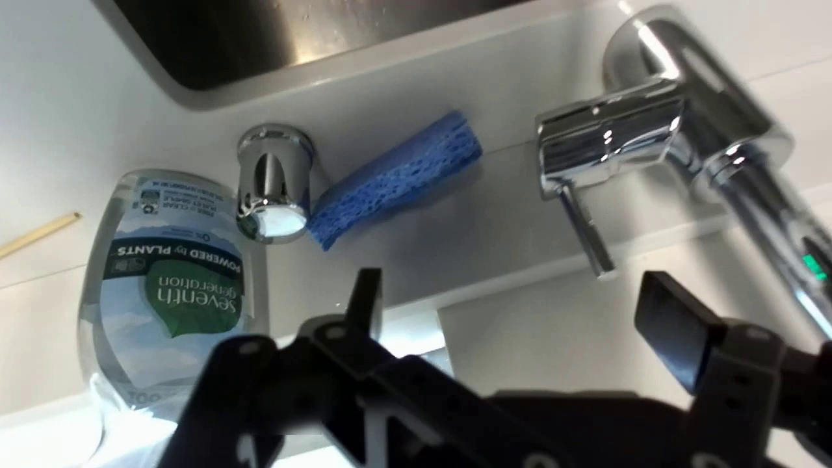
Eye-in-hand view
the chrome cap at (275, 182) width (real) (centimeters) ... 4.0
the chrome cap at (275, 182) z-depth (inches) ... 10.8
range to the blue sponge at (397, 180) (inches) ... 10.5
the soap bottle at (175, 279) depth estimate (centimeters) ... 25.9
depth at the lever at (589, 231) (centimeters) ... 24.4
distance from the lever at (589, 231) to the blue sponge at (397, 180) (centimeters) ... 10.6
